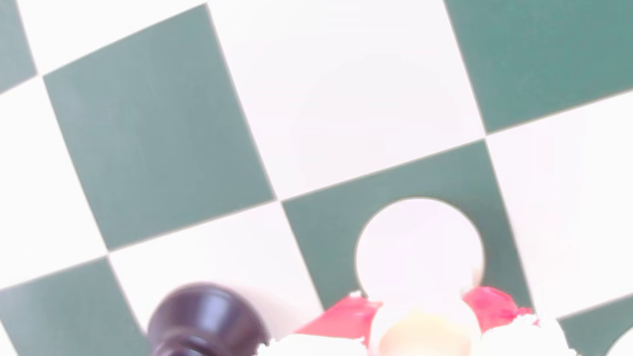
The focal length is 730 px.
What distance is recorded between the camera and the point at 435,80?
0.117m

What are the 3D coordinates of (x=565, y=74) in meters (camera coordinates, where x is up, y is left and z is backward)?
(0.017, -0.041, -0.113)

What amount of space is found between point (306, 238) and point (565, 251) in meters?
0.046

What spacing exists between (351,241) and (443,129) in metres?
0.025

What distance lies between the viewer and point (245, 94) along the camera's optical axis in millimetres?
122

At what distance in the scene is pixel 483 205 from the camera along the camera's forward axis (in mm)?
121

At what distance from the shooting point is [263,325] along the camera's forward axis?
0.437ft

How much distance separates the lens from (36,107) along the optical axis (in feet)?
0.422

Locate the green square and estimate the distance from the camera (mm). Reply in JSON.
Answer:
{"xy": [322, 232], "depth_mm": 127}

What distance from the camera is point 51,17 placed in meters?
0.123

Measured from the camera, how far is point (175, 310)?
0.129 meters

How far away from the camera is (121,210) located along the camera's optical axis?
0.131 meters

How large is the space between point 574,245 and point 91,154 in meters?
0.090

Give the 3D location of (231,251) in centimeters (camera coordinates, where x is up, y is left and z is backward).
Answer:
(-1.3, 1.6, -13.0)
